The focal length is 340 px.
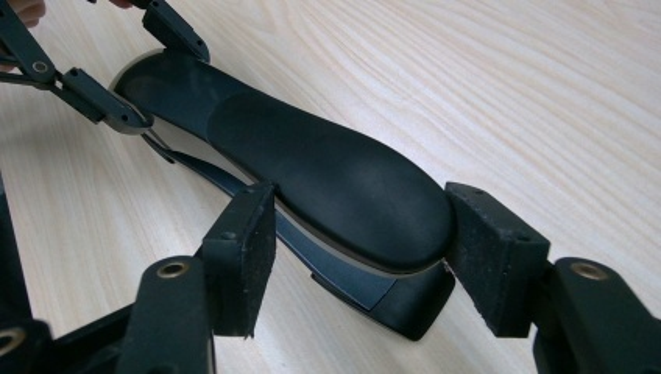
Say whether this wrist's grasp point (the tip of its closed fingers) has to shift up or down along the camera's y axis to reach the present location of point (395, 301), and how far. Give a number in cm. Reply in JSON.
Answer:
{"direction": "down", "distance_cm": 4.8}

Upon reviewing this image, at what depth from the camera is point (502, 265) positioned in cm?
7.2

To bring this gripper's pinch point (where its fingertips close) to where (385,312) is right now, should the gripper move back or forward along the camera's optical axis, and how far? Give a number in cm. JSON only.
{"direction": "forward", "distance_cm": 5.5}

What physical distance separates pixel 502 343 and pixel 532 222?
6.5 cm

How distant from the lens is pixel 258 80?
0.845ft

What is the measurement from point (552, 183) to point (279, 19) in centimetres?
23.8

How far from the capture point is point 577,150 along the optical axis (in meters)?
0.194

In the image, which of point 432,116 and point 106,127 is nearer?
point 432,116

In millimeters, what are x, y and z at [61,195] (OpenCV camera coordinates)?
(-191, 5, 240)

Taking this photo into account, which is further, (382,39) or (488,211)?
(382,39)

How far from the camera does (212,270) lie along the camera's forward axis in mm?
70

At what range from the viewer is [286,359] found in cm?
17.1

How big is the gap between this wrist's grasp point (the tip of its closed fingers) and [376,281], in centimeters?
7.4

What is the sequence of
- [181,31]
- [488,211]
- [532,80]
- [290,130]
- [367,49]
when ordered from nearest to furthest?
1. [488,211]
2. [290,130]
3. [181,31]
4. [532,80]
5. [367,49]

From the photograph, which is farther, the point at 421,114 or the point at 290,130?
the point at 421,114

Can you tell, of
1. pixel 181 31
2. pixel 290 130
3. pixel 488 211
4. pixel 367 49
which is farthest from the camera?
pixel 367 49

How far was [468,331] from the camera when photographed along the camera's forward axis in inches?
6.43

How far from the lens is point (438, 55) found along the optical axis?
0.240 m

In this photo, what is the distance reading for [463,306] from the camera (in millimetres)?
169

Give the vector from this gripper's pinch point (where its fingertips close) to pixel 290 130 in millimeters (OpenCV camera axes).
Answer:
(-24, -31, 18)

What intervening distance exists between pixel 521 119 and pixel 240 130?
17.0cm

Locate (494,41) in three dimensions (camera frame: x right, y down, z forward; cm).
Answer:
(11.7, -10.4, 23.8)

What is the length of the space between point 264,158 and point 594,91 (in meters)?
0.213

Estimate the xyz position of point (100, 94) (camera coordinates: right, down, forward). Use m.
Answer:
(-0.121, -0.050, 0.178)

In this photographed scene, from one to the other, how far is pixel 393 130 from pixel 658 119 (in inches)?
5.94

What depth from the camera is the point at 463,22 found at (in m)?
0.250
